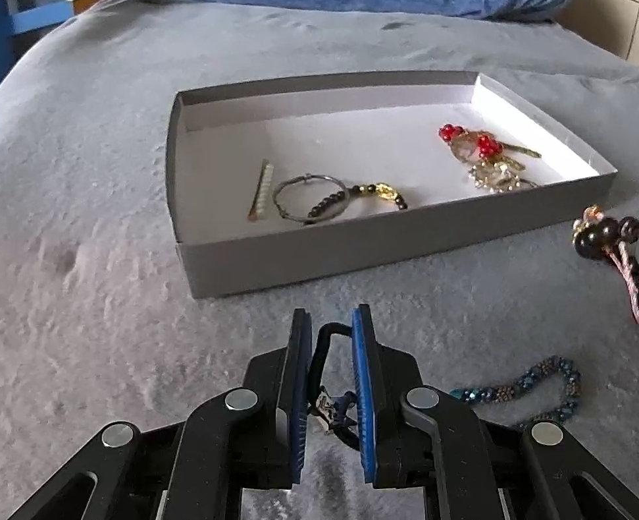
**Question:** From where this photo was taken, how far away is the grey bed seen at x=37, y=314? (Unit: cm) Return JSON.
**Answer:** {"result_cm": 17.5}

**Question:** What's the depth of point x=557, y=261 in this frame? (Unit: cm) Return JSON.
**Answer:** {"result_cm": 21.4}

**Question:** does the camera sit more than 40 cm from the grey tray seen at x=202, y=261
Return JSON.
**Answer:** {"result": false}

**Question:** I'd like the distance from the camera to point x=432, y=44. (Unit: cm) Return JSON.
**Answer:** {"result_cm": 56.1}

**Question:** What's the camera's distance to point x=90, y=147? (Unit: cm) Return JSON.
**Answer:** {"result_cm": 29.4}

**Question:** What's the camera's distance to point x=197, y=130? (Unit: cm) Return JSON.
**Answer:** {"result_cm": 31.1}

